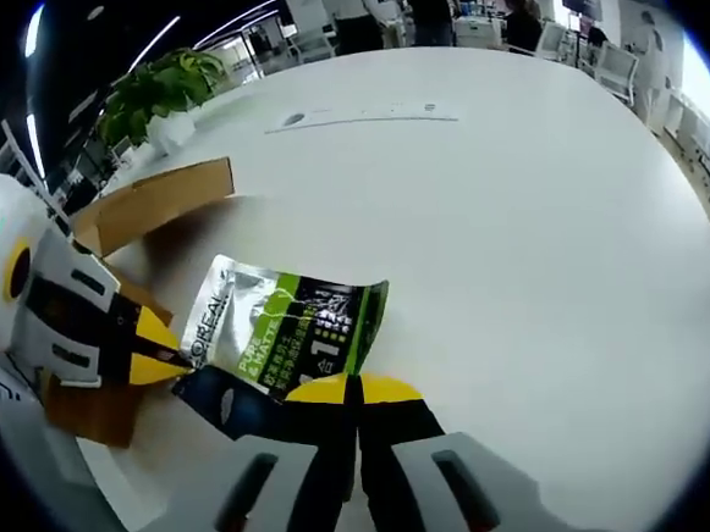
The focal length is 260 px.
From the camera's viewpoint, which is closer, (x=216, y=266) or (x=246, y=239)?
(x=216, y=266)

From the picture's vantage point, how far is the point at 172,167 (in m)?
0.440

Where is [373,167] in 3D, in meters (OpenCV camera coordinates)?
(0.017, -0.092, 0.228)

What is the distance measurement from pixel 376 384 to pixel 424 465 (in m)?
0.044

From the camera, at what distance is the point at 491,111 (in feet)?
0.829

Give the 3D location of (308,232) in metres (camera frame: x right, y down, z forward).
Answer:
(-0.036, -0.026, 0.199)

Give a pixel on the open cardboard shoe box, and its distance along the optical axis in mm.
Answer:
(157, 199), 154 mm

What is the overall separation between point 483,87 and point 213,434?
0.533m

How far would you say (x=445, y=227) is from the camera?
170 millimetres

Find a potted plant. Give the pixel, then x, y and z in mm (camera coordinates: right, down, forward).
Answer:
(163, 89), at (-454, -417, 369)

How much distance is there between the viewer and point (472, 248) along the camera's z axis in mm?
155

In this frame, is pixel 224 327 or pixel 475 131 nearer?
pixel 224 327

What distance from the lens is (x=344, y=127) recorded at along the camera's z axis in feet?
0.964

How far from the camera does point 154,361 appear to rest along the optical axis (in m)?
0.117

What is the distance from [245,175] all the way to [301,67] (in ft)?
2.413

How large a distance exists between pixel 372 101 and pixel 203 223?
0.957 feet

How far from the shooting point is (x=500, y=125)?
9.10 inches

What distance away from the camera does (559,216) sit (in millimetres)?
149

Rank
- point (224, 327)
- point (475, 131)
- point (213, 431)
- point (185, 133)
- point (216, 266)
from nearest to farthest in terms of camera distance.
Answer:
point (213, 431), point (224, 327), point (216, 266), point (475, 131), point (185, 133)

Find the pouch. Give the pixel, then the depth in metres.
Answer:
(285,326), 0.152 metres
